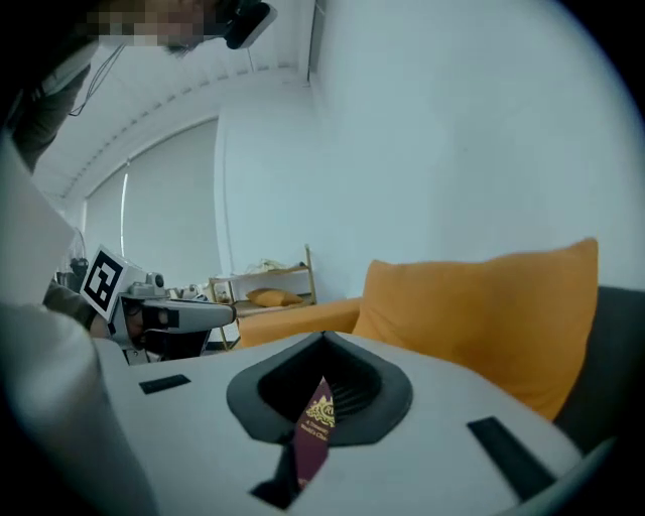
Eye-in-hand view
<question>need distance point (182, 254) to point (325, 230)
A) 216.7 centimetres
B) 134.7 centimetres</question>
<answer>B)</answer>
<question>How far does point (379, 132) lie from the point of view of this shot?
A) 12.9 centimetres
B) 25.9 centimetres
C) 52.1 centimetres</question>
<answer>C)</answer>
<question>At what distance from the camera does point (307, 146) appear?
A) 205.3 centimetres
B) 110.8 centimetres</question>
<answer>B)</answer>
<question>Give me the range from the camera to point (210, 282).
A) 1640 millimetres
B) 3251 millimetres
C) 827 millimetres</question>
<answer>C)</answer>
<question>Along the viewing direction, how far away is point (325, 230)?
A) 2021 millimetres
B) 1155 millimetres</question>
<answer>B)</answer>
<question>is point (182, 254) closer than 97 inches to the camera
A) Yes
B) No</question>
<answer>A)</answer>
